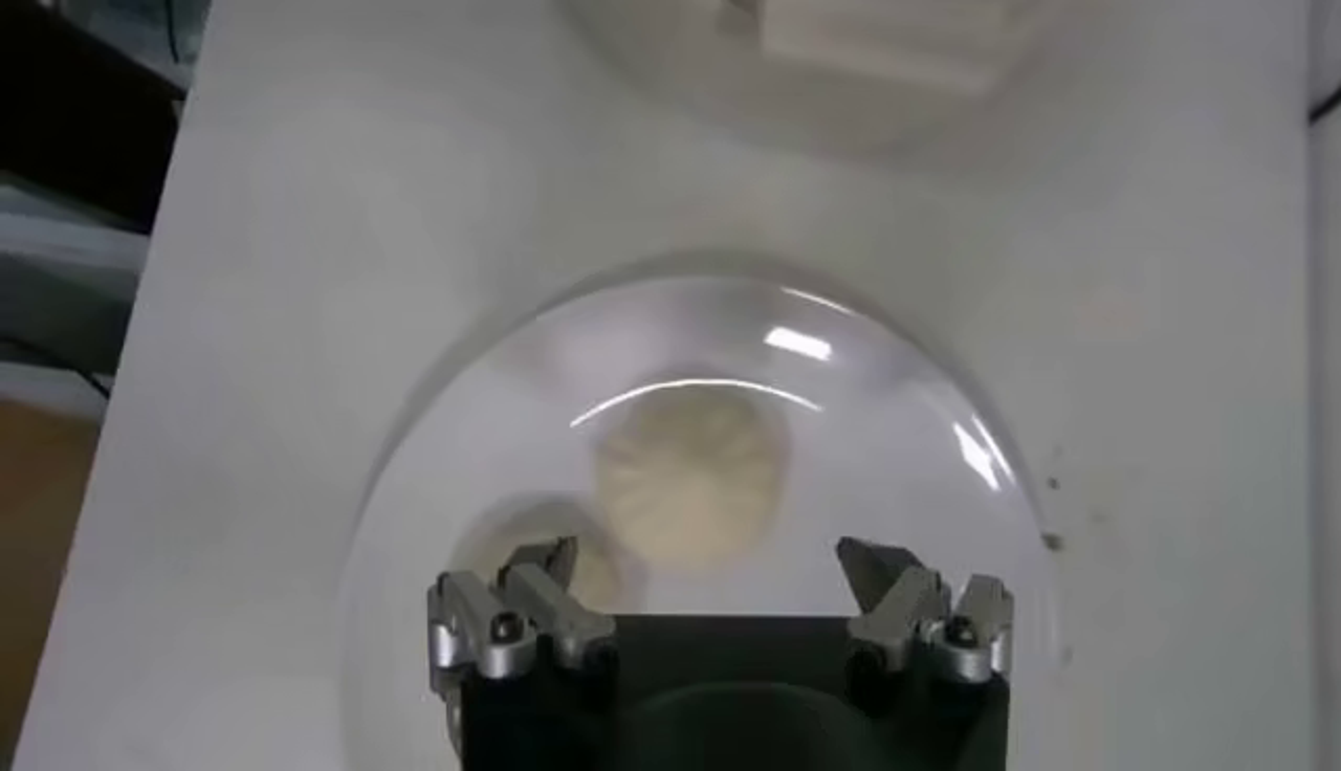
**Question:** Locate a bun and estimate the distance from the camera (centimeters). If something is missing from the image, reply "missing".
**Answer:** x=684, y=480, 31 cm

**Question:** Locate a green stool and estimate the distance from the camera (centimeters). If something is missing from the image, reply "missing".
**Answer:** missing

